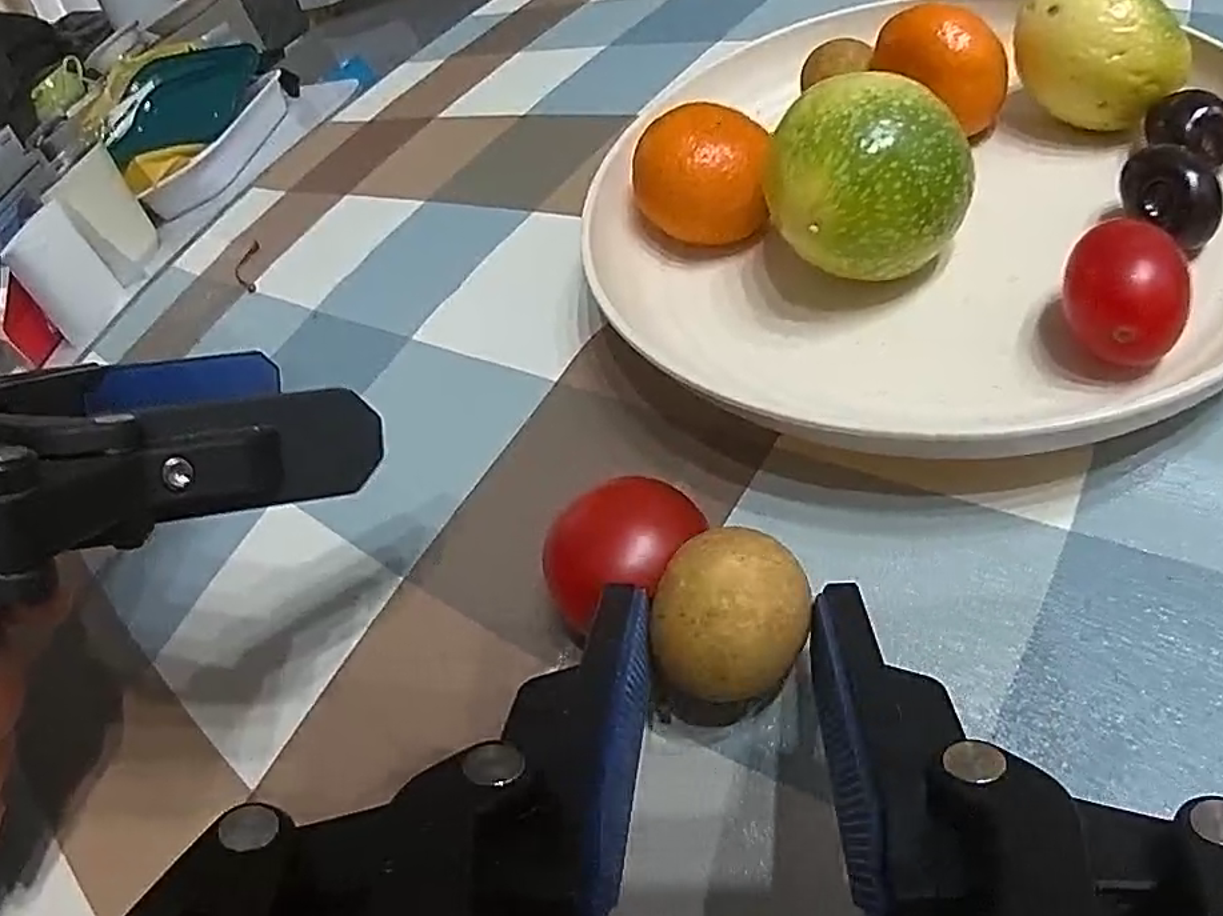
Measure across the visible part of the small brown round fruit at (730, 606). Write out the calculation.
Actual size ≈ 2.8 cm
Edges: (717, 703), (742, 528)
Apparent size = √((742 - 717)² + (703 - 528)²) = 177 px
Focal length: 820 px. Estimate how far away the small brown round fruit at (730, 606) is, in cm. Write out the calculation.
Depth = focal length · actual size / apparent size = 820 · 2.8 / 177 = 13.0 cm
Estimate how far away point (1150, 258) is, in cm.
14.5
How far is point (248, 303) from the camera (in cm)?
30.2
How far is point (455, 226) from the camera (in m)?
0.29
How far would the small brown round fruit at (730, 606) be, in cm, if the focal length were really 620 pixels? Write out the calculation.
Depth = focal length · actual size / apparent size = 620 · 2.8 / 177 = 9.8 cm
